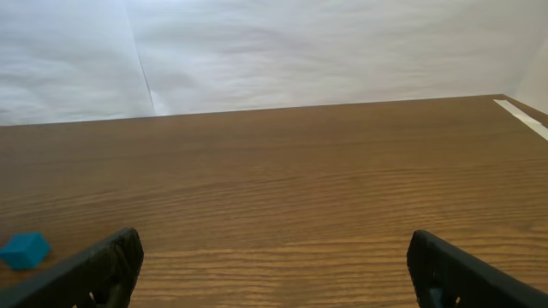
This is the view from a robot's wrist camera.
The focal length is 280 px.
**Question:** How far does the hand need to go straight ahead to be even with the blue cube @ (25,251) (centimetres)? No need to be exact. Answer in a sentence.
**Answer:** The fingertips would come level with the blue cube @ (25,251) after a forward move of 13cm.

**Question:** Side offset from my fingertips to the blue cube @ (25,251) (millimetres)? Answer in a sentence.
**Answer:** Compared with the fingertips, the blue cube @ (25,251) sits off to the side by 261mm left.

